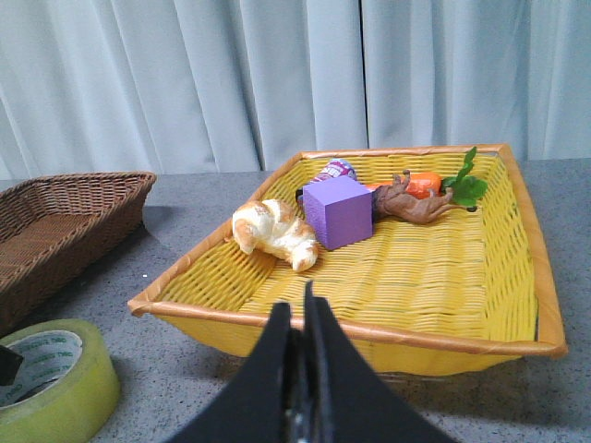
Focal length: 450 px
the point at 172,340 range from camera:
42 cm
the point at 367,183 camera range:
62 cm
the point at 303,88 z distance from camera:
74 cm
